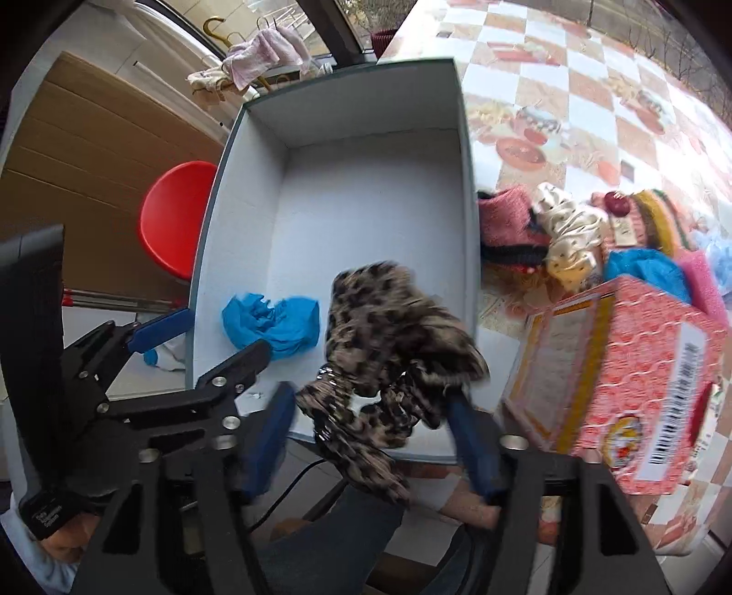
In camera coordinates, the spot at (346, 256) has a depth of 261mm.
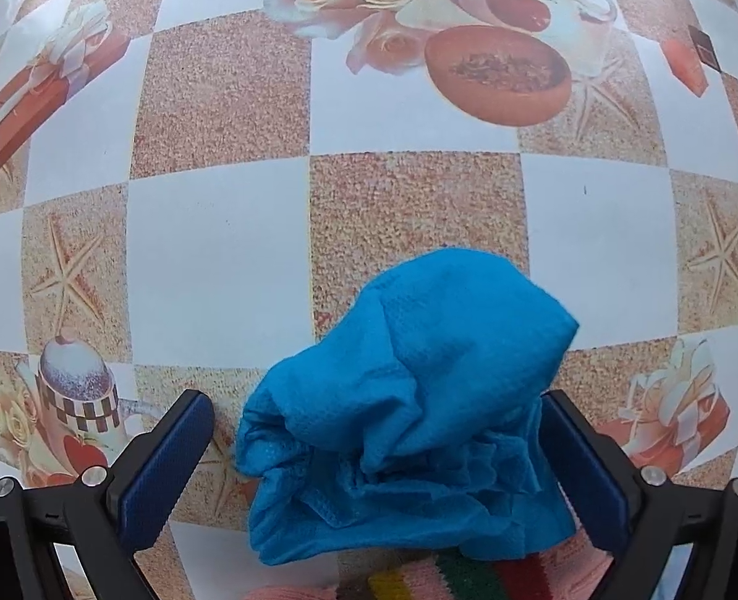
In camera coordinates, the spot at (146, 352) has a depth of 126mm.
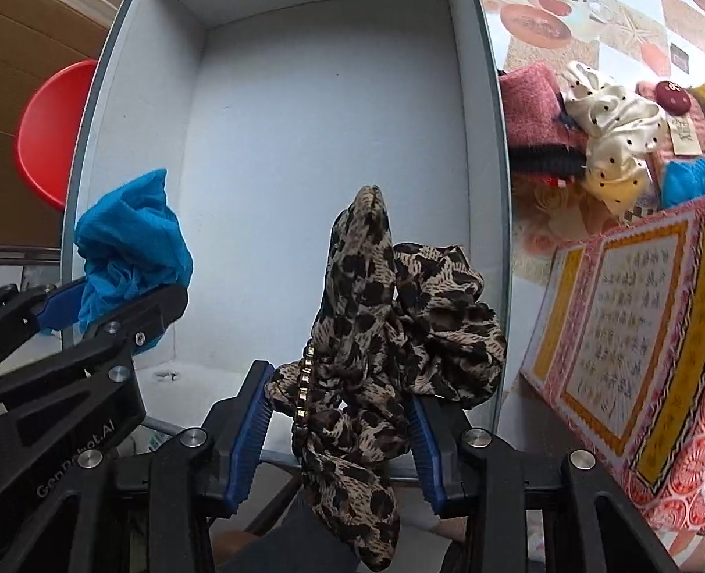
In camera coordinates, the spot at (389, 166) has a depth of 200mm.
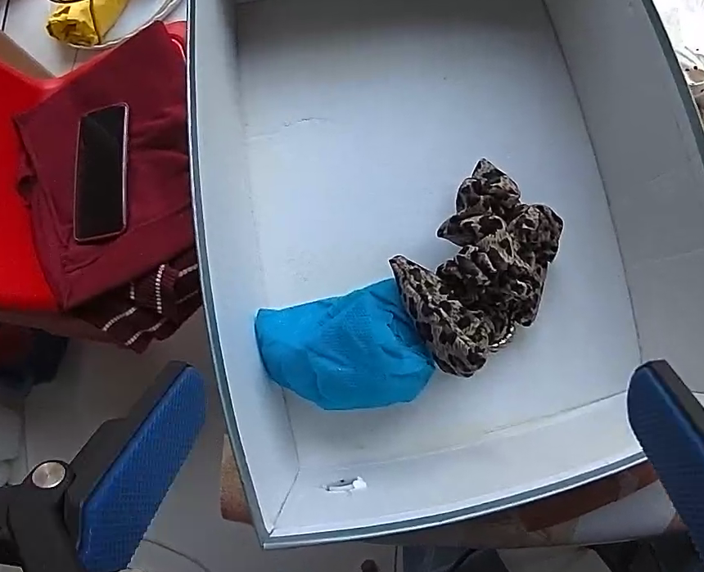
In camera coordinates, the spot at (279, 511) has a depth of 188mm.
